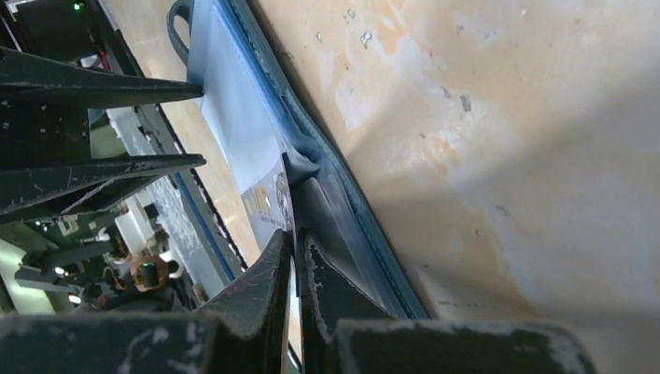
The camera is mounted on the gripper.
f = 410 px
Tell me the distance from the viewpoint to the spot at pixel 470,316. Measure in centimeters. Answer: It's roughly 10.5 cm from the lens.
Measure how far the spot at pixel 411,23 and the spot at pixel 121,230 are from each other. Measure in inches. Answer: Just about 44.3 in.
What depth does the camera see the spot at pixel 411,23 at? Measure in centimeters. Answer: Roughly 7.9 cm from the viewpoint.
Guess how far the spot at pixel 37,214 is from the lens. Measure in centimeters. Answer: Close to 18.7 cm.
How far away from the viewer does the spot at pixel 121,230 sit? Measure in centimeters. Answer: Roughly 103.9 cm.
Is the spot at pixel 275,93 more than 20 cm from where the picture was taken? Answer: no
